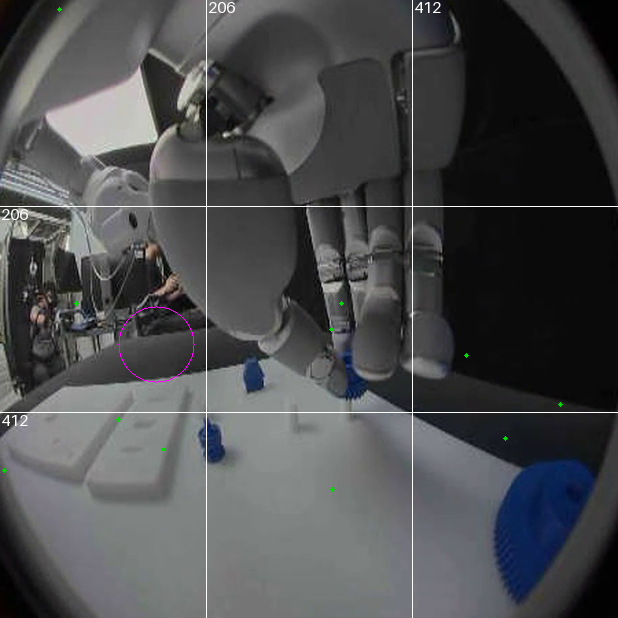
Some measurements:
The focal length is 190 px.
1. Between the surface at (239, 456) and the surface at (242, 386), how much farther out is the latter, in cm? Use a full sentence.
The depth gap between the surface at (239, 456) and the farther surface at (242, 386) is 8.8 cm.
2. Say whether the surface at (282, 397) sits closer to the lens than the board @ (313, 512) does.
No
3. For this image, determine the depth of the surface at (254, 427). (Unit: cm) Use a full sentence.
The z-distance from the camera to the surface at (254, 427) is 12.2 cm.
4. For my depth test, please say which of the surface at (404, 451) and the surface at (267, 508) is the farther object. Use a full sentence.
From the camera's viewpoint, the farther of the surface at (404, 451) and the surface at (267, 508) is the surface at (404, 451).
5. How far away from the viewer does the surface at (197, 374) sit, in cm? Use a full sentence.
The estimated depth of the surface at (197, 374) from the camera is 20.8 cm.
